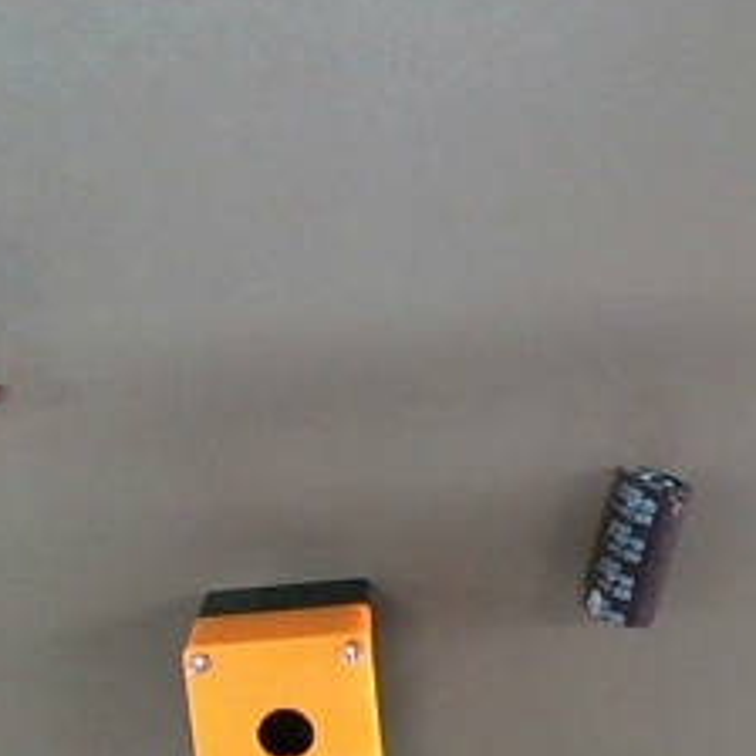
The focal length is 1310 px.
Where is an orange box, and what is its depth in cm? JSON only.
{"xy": [281, 659], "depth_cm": 50.0}
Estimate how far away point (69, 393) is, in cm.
54.0
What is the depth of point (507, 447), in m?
0.551
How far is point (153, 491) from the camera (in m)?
0.549
